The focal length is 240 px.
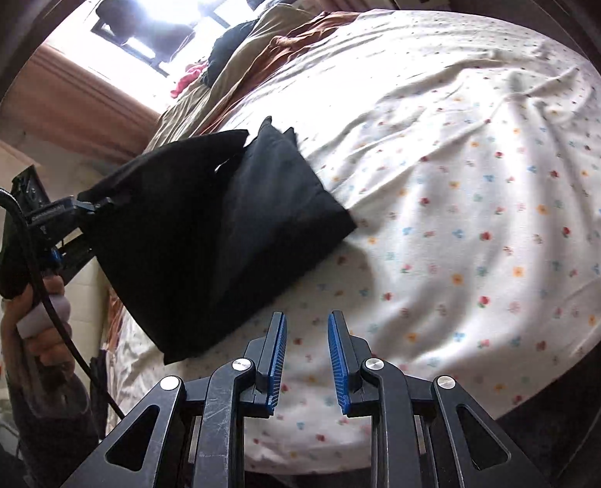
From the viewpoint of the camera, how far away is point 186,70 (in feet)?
4.708

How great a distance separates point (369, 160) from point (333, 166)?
4.6 centimetres

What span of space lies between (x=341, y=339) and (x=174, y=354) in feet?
0.910

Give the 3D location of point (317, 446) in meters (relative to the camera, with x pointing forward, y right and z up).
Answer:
(0.140, 0.013, -0.162)

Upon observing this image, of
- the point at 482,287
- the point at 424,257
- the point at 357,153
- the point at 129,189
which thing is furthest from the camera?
the point at 357,153

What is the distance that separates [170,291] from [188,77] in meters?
1.895

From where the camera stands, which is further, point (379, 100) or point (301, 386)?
point (379, 100)

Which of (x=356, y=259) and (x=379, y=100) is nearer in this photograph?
(x=356, y=259)

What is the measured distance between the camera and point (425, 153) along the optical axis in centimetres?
18.7

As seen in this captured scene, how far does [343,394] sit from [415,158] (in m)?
0.204

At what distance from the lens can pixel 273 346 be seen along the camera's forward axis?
8.9 centimetres

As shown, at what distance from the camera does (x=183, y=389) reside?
0.062m

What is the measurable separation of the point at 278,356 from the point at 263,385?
0.015 m

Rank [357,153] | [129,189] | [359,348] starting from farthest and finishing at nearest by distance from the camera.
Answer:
1. [357,153]
2. [129,189]
3. [359,348]

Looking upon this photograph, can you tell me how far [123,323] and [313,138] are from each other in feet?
2.801

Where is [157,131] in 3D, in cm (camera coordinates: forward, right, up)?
(126.6, -96.2, 77.3)

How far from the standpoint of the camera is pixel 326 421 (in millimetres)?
147

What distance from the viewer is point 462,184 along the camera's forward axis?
0.156 metres

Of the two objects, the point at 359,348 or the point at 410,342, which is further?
the point at 410,342

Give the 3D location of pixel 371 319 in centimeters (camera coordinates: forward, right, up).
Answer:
(16.4, 5.3, -5.6)

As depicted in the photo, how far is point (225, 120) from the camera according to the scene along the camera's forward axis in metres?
0.726

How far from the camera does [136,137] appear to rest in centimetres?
137.3

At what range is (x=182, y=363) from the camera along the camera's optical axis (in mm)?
300
